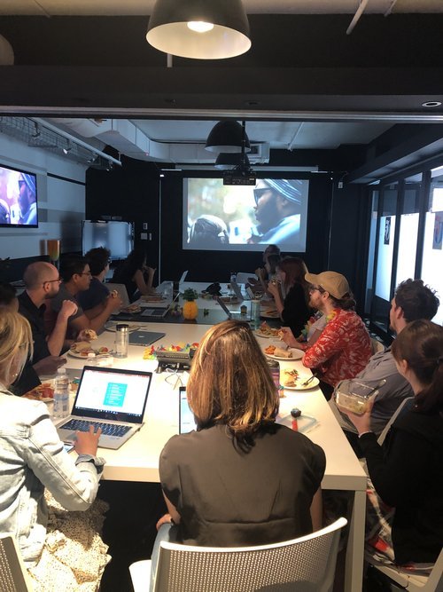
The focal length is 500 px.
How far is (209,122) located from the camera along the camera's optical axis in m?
6.91

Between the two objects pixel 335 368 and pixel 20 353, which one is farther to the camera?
pixel 335 368

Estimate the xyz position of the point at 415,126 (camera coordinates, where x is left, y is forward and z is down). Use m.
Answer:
(-2.17, 5.59, -1.90)

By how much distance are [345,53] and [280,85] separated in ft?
1.80

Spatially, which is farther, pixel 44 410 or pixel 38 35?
pixel 38 35

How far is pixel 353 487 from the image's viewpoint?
1.66m

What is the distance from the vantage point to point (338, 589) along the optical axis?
6.59ft

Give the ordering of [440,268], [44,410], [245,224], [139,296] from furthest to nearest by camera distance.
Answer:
[245,224], [139,296], [440,268], [44,410]

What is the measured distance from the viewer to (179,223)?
979 centimetres

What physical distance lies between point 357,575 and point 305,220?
27.6ft

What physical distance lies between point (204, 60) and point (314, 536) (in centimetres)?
261

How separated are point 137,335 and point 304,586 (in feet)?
8.28

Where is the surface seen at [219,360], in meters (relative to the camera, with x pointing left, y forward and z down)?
(0.01, 1.42, 0.18)

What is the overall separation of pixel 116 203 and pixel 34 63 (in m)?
6.61

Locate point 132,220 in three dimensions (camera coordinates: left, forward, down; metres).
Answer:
(1.72, 9.62, -1.46)

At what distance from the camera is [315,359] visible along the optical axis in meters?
2.94

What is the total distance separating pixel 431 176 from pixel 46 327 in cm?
464

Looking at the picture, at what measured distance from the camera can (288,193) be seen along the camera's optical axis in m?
9.60

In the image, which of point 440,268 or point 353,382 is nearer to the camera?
point 353,382

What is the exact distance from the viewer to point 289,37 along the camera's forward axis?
286 centimetres

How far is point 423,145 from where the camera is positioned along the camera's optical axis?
4.84 m

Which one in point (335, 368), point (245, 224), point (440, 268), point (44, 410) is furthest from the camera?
point (245, 224)

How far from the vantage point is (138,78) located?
104 inches
